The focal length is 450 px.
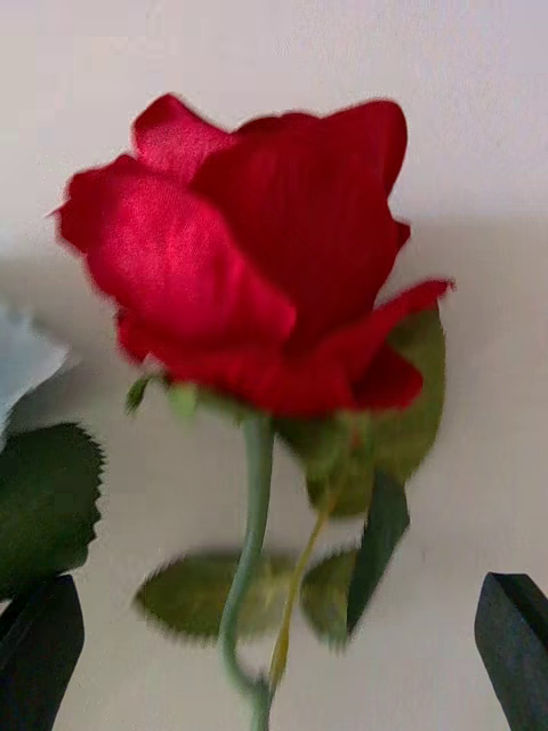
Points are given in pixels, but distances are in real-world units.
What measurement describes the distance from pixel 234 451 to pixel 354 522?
1.84 inches

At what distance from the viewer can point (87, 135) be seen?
14.5cm

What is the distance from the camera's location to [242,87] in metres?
0.142

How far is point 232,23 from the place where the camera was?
14.0 centimetres

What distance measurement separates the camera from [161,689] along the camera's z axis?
158 mm

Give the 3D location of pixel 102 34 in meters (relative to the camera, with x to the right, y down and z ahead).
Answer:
(-0.053, -0.107, 0.143)

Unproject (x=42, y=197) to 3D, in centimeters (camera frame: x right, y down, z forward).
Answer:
(-7.5, -5.6, 14.7)

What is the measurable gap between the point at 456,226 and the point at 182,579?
0.148 metres

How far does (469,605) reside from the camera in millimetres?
150

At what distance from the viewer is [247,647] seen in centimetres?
15.6

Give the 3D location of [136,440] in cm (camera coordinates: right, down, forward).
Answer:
(-4.5, 2.5, 15.1)

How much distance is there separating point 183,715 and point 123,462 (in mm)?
94

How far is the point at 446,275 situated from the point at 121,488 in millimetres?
129

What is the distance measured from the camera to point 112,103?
0.144m

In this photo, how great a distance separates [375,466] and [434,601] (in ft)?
0.178

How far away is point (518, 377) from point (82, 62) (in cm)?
17.4

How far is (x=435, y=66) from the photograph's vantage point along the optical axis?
0.139m

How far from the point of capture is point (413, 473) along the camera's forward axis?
0.148 m
